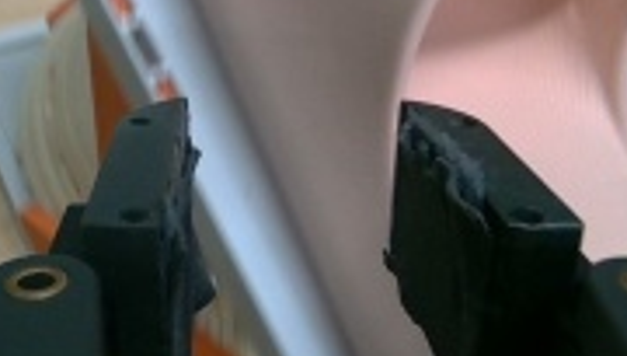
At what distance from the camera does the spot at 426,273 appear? 10cm
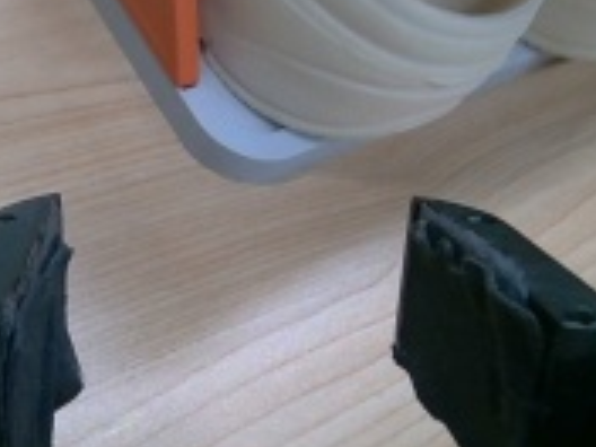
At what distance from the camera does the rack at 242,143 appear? 21cm
